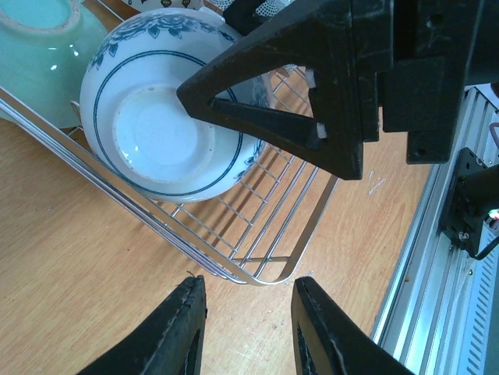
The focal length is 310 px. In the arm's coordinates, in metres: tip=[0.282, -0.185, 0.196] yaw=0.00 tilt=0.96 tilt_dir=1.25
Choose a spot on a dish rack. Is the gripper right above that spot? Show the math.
Dish rack: pixel (246, 234)
Going straight down, the gripper lands at: (156, 312)
Offset right in the image ≈ 0.080 m
Offset up in the image ≈ 0.077 m
Image right, in the arm's axes = (cos(yaw), sin(yaw)) = (cos(0.00), sin(0.00)) = (1.000, 0.000)
Image up, in the arm's axes = (-sin(yaw), cos(yaw)) = (0.000, 1.000)
Move = offset right * image right + offset up * image up = 0.080 * (1.000, 0.000) + 0.077 * (0.000, 1.000) = (0.080, 0.077) m
Goal = tip + move = (0.282, -0.185) + (0.080, 0.077) = (0.362, -0.108) m
Length of the move = sqrt(0.080^2 + 0.077^2) = 0.111 m
Lined up (within 0.02 m)? 0.111 >= 0.02, so no
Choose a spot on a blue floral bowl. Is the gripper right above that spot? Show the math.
Blue floral bowl: pixel (177, 158)
Going straight down, the gripper lands at: (156, 312)
Offset right in the image ≈ -0.021 m, after correcting for the viewing angle (in raw pixels, the point is right of the landing spot)
Offset up in the image ≈ 0.065 m
Image right, in the arm's axes = (cos(yaw), sin(yaw)) = (cos(0.00), sin(0.00)) = (1.000, 0.000)
Image up, in the arm's axes = (-sin(yaw), cos(yaw)) = (0.000, 1.000)
Move = offset right * image right + offset up * image up = -0.021 * (1.000, 0.000) + 0.065 * (0.000, 1.000) = (-0.021, 0.065) m
Goal = tip + move = (0.282, -0.185) + (-0.021, 0.065) = (0.261, -0.120) m
Length of the move = sqrt((-0.021)^2 + 0.065^2) = 0.068 m
Lined up (within 0.02 m)? 0.068 >= 0.02, so no
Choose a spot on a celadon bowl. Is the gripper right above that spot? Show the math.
Celadon bowl: pixel (51, 38)
Going straight down, the gripper lands at: (156, 312)
Offset right in the image ≈ -0.107 m
Offset up in the image ≈ 0.165 m
Image right, in the arm's axes = (cos(yaw), sin(yaw)) = (cos(0.00), sin(0.00)) = (1.000, 0.000)
Image up, in the arm's axes = (-sin(yaw), cos(yaw)) = (0.000, 1.000)
Move = offset right * image right + offset up * image up = -0.107 * (1.000, 0.000) + 0.165 * (0.000, 1.000) = (-0.107, 0.165) m
Goal = tip + move = (0.282, -0.185) + (-0.107, 0.165) = (0.175, -0.020) m
Length of the move = sqrt((-0.107)^2 + 0.165^2) = 0.197 m
Lined up (within 0.02 m)? 0.197 >= 0.02, so no
